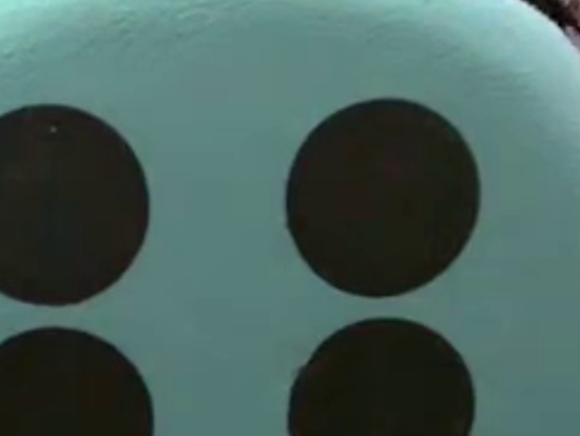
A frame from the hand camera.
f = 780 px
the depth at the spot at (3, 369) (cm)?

Around 6 centimetres.

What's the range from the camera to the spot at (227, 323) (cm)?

7 centimetres from the camera.

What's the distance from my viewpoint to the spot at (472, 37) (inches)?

3 inches or so.

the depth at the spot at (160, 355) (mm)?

Looks like 65 millimetres.

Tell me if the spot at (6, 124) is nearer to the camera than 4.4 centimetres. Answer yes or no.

No.

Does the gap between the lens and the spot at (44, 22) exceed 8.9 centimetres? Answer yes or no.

No.

